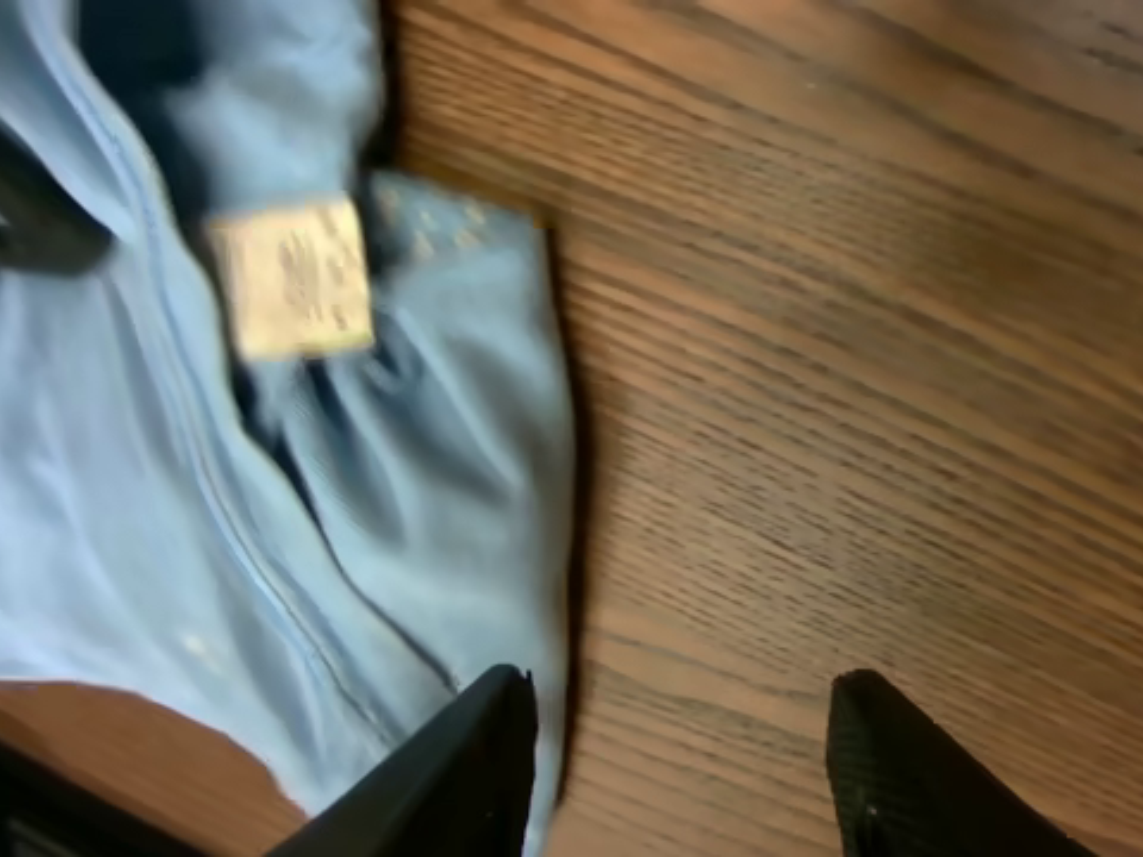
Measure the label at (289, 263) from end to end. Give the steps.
Real size ≈ 3.1 cm
Edge pixels: (280, 207), (305, 355)
Size in pixels = sqrt((305 - 280)^2 + (355 - 207)^2) = 150 px
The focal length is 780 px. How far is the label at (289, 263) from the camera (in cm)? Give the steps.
Distance from the camera = focal length * real size / size in pixels = 780 * 3.1 / 150 = 16.1 cm
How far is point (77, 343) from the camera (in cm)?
18.9
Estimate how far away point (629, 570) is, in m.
0.179
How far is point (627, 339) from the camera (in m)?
0.156
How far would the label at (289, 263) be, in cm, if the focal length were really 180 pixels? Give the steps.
Distance from the camera = focal length * real size / size in pixels = 180 * 3.1 / 150 = 3.7 cm
